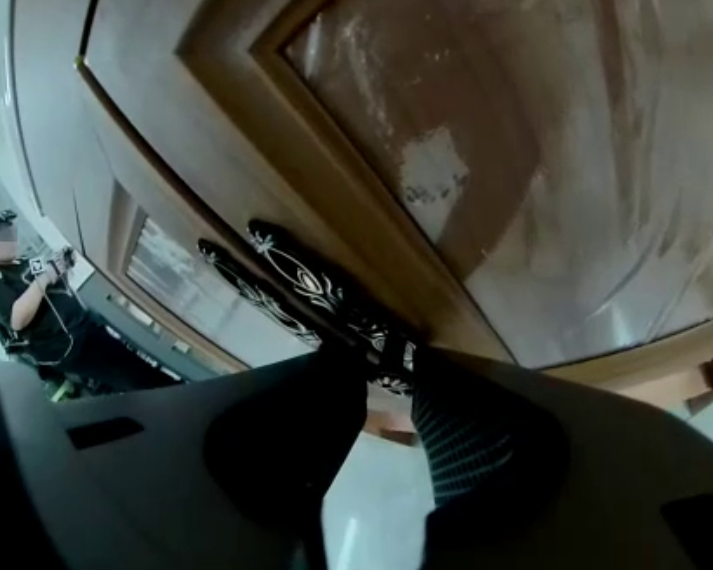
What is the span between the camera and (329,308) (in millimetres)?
111

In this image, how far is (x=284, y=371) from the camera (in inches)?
3.51

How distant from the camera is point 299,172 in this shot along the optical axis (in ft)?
0.23

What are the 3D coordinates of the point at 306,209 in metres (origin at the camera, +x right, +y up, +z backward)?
(-0.016, 0.024, -0.081)

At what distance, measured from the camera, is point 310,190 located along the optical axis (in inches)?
2.91

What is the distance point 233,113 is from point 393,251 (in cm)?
6.4

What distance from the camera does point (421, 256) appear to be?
0.284ft

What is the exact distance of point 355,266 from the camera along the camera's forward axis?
0.323 feet

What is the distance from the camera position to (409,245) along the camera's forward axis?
0.08 m

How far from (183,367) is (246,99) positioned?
3.486 feet

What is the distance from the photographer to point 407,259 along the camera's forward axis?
0.09m

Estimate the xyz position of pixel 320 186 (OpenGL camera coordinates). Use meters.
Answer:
(-0.011, 0.028, -0.072)

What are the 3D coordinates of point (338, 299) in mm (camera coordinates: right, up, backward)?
(-7, -6, -104)

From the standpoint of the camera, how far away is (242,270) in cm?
11.2

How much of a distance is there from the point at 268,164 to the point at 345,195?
0.96 inches
